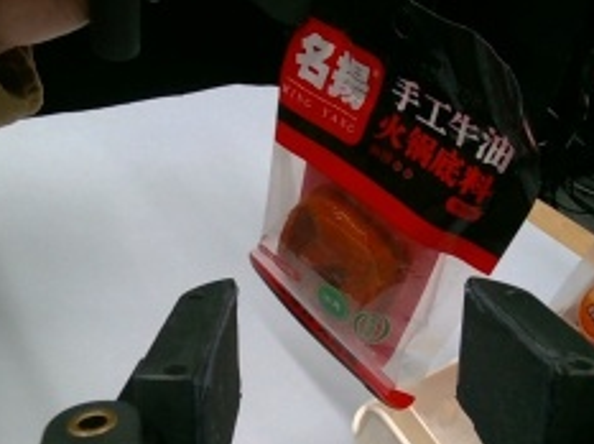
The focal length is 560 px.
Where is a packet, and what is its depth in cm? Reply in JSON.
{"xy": [406, 182], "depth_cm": 17.9}
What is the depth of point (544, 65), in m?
1.551
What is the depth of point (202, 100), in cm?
66.1
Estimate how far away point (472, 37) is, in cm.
15.4
